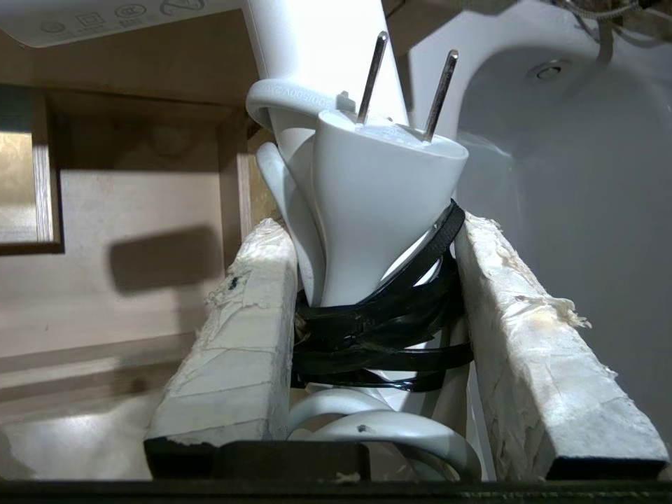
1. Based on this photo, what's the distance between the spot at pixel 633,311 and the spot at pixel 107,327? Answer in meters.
A string stretched from the spot at pixel 633,311 to the spot at pixel 107,327 would measure 1.044m.
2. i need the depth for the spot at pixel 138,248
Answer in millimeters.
From the lens, the spot at pixel 138,248 is about 715mm away.
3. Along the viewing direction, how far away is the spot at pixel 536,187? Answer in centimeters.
The spot at pixel 536,187 is at a depth of 112.4cm.
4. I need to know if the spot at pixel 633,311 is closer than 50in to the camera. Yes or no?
Yes
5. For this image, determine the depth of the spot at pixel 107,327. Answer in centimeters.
From where the picture was taken, the spot at pixel 107,327 is about 69.1cm away.
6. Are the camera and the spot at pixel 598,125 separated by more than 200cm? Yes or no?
No
